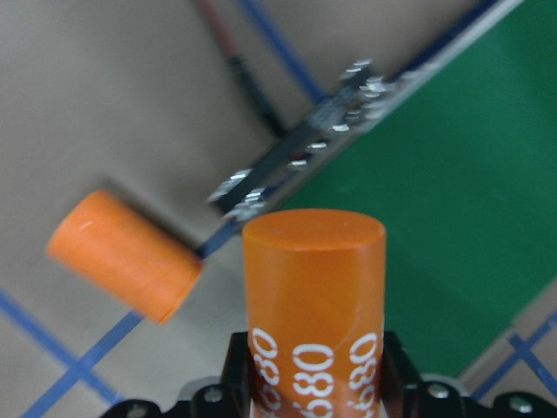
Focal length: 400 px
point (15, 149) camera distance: 25.5 centimeters
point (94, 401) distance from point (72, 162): 16.5 centimeters
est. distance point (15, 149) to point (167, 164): 9.4 centimeters
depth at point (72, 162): 26.2 centimeters
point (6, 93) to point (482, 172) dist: 28.9 centimeters
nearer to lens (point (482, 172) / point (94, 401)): point (482, 172)
